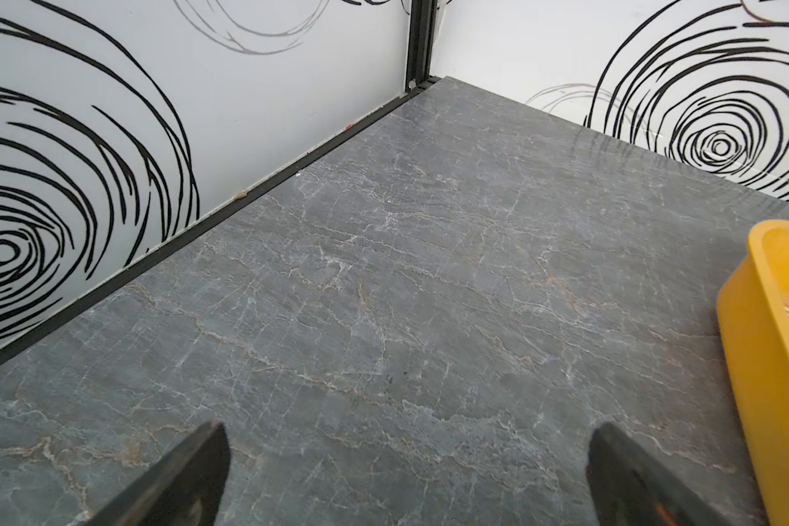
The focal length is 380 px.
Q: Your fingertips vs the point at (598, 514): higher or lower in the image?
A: Higher.
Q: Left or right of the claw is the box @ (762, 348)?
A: Right.
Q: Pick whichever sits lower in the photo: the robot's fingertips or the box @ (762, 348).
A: The robot's fingertips.
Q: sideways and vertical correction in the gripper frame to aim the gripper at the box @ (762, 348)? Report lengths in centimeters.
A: 21.4 cm right, 8.0 cm down.
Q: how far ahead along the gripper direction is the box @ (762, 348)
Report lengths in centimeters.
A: Roughly 10.9 cm.
